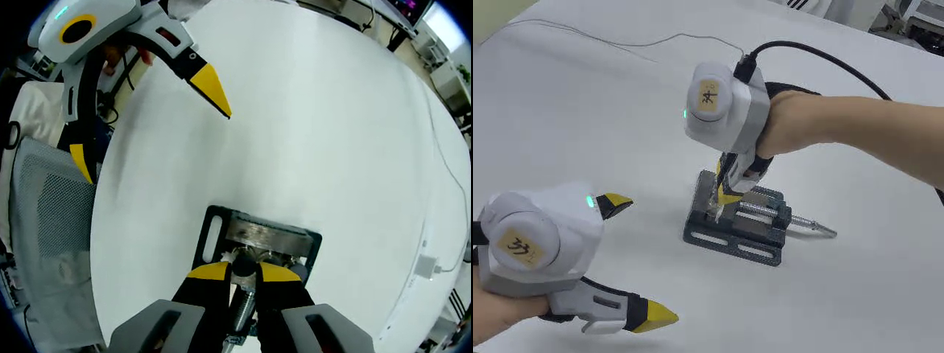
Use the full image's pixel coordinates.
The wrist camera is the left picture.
How far into the scene is the dark round stopper near (243, 262), counting from the camera?
Answer: about 11.5cm
What depth would a depth sensor at the camera report for point (313, 218)?
Answer: about 18.0cm
So how far away from us is point (353, 283) in this picture?
Answer: about 16.3cm
What depth does the camera see point (124, 191) at?
Answer: about 19.4cm
quick check: point (223, 232) or point (318, 75) closer to cam?
Answer: point (223, 232)
Give the depth of point (266, 188) relative to the camera.
Answer: about 18.7cm
What distance is point (111, 182) from the camera at?
Answer: about 19.8cm
Report the point-to-point distance between point (124, 191) and the dark round stopper near (243, 262).
Answer: about 18.0cm
